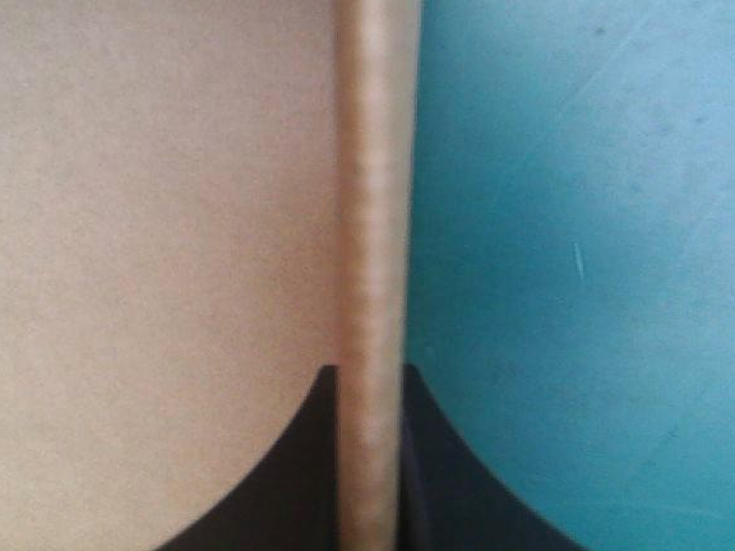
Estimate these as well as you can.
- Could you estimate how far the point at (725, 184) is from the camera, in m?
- About 0.150 metres.
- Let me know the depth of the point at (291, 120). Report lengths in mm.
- About 147 millimetres.
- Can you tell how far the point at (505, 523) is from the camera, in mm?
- About 72 millimetres.
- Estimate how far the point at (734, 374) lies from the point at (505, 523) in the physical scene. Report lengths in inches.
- About 4.7 inches.
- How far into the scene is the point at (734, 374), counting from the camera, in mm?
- About 164 millimetres.
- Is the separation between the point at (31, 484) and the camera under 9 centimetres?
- No.
